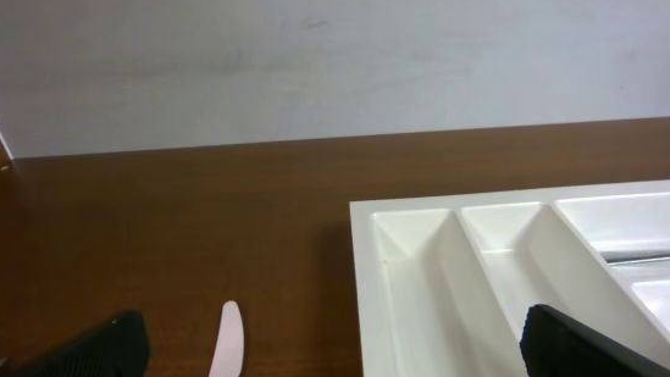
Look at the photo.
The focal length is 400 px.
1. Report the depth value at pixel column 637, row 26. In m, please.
The range from the camera to pixel column 637, row 26 is 0.536 meters.
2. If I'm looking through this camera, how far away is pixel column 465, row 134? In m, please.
The distance from the camera to pixel column 465, row 134 is 0.597 meters.
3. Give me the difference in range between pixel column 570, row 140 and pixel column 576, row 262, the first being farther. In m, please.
Pixel column 570, row 140 is more remote from the camera than pixel column 576, row 262 by 0.255 meters.
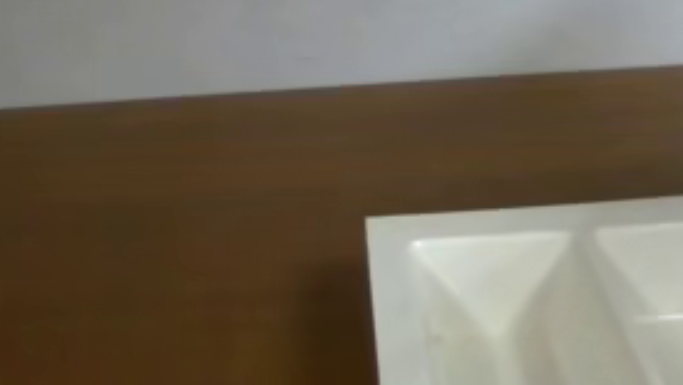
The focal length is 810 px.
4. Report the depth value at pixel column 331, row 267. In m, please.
The range from the camera to pixel column 331, row 267 is 0.421 meters.
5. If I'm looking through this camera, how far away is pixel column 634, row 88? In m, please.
The distance from the camera to pixel column 634, row 88 is 0.581 meters.
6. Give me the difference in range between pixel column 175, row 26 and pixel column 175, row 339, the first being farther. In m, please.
Pixel column 175, row 26 is more remote from the camera than pixel column 175, row 339 by 0.216 meters.
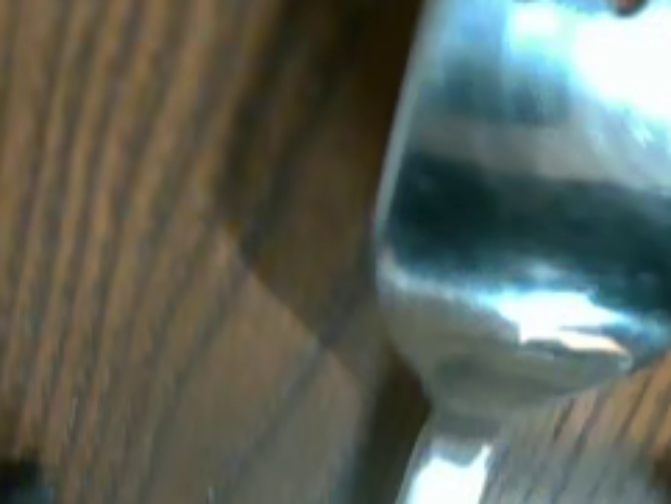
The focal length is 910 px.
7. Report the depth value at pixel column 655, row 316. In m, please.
The range from the camera to pixel column 655, row 316 is 0.069 meters.
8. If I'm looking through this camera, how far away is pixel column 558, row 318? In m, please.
The distance from the camera to pixel column 558, row 318 is 0.070 meters.
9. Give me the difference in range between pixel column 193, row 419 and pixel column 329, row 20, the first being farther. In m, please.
Pixel column 193, row 419 is more remote from the camera than pixel column 329, row 20 by 0.020 meters.
